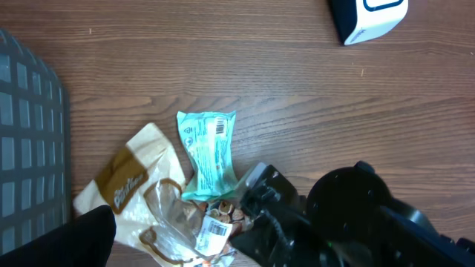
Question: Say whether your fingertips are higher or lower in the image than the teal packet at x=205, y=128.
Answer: Lower.

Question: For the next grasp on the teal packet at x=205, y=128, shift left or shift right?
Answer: Left.

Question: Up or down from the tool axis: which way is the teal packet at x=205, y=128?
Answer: Down.

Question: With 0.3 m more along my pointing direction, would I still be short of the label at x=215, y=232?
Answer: No.

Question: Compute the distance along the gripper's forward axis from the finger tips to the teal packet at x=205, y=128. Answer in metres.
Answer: 0.233 m.

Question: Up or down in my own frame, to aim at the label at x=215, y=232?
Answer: Down.

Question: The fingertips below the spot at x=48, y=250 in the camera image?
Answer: No.

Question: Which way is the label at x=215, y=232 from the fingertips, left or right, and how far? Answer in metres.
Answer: Left: 0.029 m.

